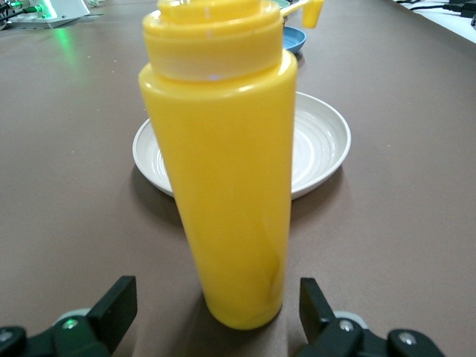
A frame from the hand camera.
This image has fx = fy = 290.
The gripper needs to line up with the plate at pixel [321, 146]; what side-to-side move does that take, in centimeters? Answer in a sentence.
I need to move sideways to line up with the plate at pixel [321, 146], and the move is 8.8 centimeters to the right.
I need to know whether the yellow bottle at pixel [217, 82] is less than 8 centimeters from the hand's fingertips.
no
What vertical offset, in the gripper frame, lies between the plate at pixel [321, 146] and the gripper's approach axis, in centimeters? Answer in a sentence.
In the gripper's frame, the plate at pixel [321, 146] sits relative to its pointing line, up or down, at 7.8 centimeters up.
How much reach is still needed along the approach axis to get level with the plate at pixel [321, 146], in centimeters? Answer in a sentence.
In the gripper's forward direction, the gap from the tips to the plate at pixel [321, 146] measures 11.2 centimeters.
